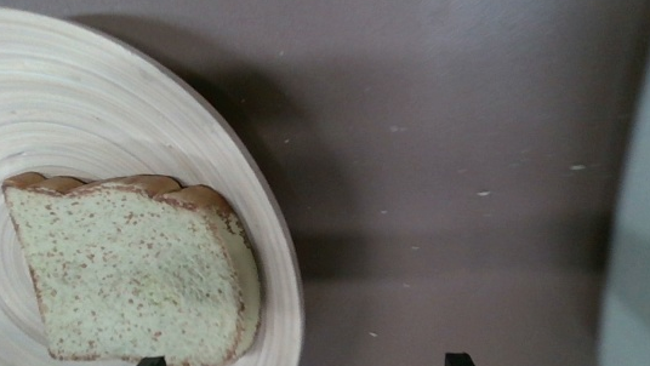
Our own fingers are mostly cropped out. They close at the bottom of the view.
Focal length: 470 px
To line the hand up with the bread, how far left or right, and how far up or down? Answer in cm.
Left: 9.4 centimeters, up: 1.0 centimeters.
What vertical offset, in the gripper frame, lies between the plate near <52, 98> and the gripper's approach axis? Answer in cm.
Up: 9.9 centimeters.
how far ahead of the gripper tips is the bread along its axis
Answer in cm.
9.3 centimeters.
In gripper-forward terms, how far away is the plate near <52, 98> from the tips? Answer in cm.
9.2 centimeters.
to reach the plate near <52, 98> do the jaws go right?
No.
